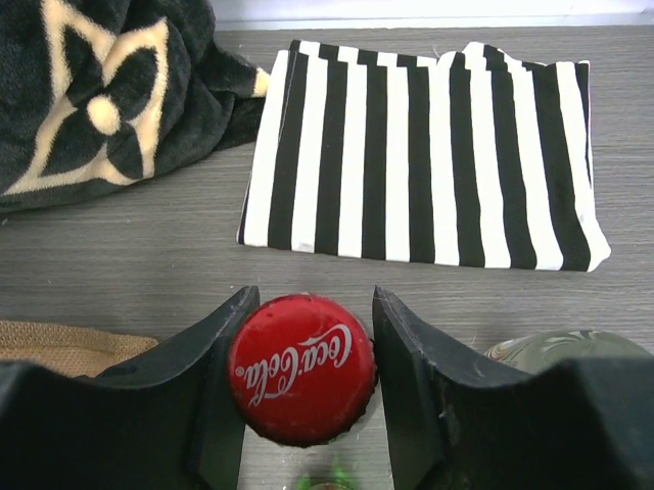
[INFO] lens-to-spot at pixel x=332, y=86 distance: 368 mm
[INFO] the spot at pixel x=69, y=19-the spot at pixel x=146, y=287 closer to camera: the spot at pixel x=69, y=19
[INFO] the spot at pixel x=93, y=210 z distance from camera: 350 mm
[INFO] closest between the spot at pixel x=98, y=139 and the spot at pixel x=531, y=355: the spot at pixel x=531, y=355
[INFO] depth to the spot at pixel x=557, y=137: 339 mm
[INFO] the spot at pixel x=98, y=139 distance from the spot at pixel x=531, y=355: 301 mm
